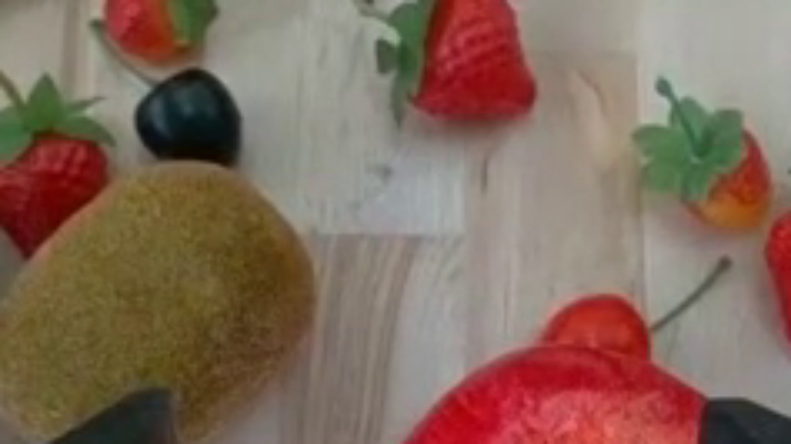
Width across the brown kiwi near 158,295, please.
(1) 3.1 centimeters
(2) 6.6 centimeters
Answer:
2
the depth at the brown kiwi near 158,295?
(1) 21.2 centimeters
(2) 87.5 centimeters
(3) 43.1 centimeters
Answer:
1
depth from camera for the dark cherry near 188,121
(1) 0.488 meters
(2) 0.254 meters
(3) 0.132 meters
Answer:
2
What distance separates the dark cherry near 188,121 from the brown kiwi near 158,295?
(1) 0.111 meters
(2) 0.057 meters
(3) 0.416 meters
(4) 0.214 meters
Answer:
2
